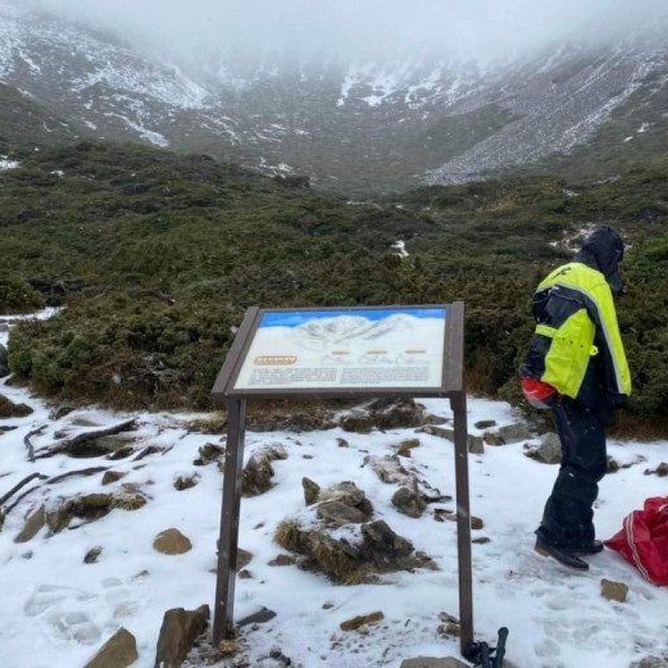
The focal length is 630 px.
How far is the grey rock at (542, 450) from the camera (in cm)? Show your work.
Opposite edges: (524, 452), (561, 452)
Actual size ≈ 31.5 cm
Size in the image = 561 - 524 = 37 px
Depth = focal length × actual size / size in the image = 630 × 31.5 / 37 = 536.4 cm
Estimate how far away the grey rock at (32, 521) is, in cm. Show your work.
Opposite edges: (45, 507), (14, 542)
Actual size ≈ 29.5 cm
Size in the image = √((45 - 14)² + (542 - 507)²) = 47 px
Depth = focal length × actual size / size in the image = 630 × 29.5 / 47 = 395.4 cm
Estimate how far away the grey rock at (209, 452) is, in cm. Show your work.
Opposite edges: (194, 459), (224, 454)
Actual size ≈ 24.5 cm
Size in the image = √((224 - 194)² + (459 - 454)²) = 30 px
Depth = focal length × actual size / size in the image = 630 × 24.5 / 30 = 514.5 cm
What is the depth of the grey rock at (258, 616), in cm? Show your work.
Opposite edges: (237, 628), (271, 609)
Actual size ≈ 19.2 cm
Size in the image = √((271 - 237)² + (628 - 609)²) = 39 px
Depth = focal length × actual size / size in the image = 630 × 19.2 / 39 = 310.2 cm
